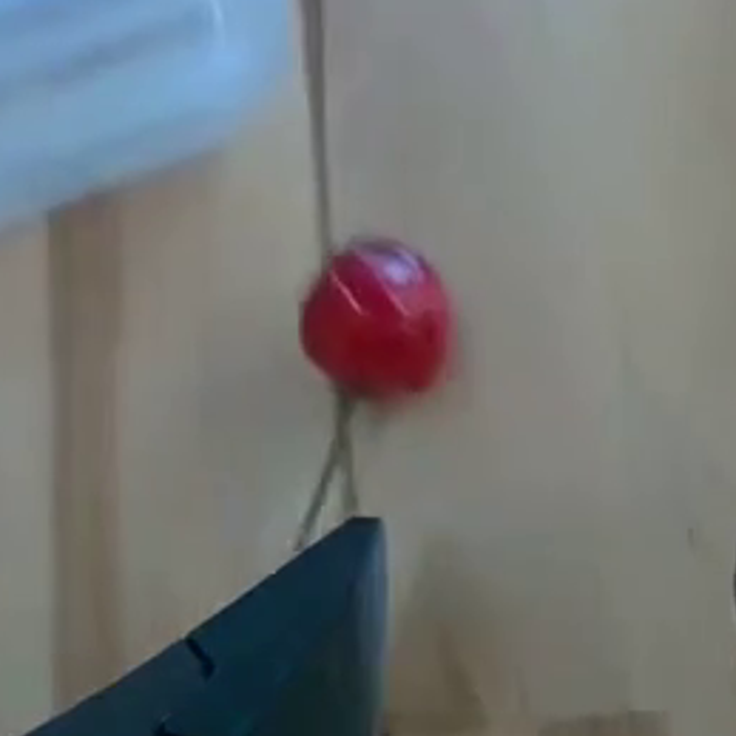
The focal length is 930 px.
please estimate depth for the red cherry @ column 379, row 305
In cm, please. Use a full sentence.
The distance between the lens and the red cherry @ column 379, row 305 is 12.4 cm.
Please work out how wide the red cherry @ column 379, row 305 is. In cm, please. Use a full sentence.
To fit around the red cherry @ column 379, row 305, the fingers should spread 2.1 cm.
